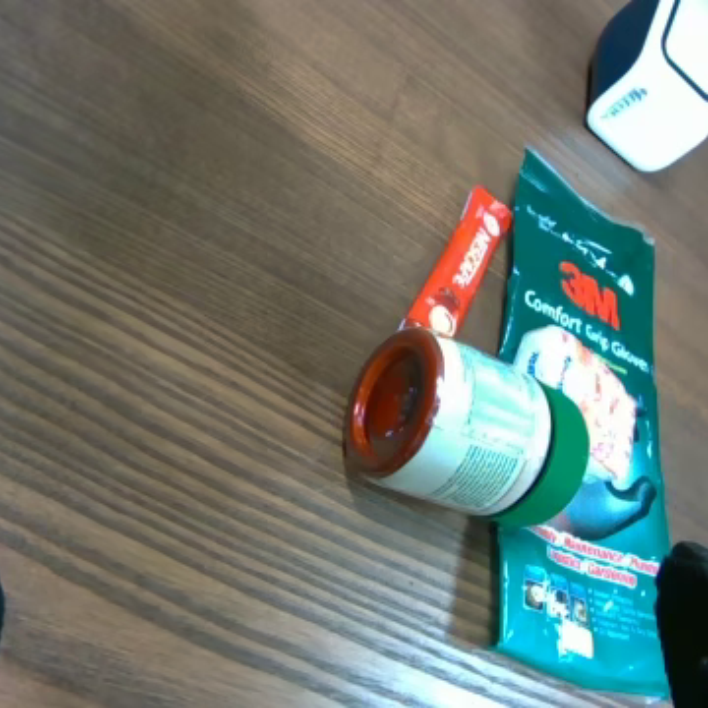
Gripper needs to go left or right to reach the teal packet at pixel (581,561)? Right
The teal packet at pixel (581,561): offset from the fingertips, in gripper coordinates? Right by 12.5 cm, down by 16.1 cm and forward by 17.1 cm
